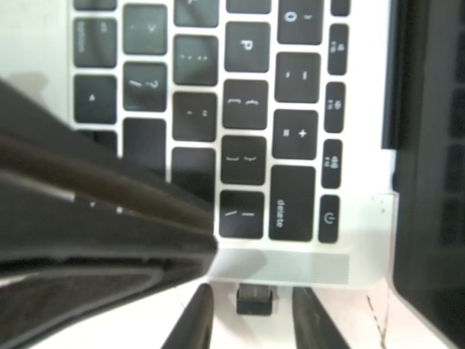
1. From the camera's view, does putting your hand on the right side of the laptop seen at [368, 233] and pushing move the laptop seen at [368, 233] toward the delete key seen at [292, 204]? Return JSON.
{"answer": "yes"}
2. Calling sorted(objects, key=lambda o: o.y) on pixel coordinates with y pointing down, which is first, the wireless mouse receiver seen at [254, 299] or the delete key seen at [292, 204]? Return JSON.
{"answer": "the delete key"}
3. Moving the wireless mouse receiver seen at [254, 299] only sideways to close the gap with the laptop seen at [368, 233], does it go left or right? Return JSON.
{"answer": "right"}
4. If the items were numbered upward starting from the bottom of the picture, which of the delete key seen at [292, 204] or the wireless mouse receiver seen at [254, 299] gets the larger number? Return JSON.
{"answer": "the delete key"}
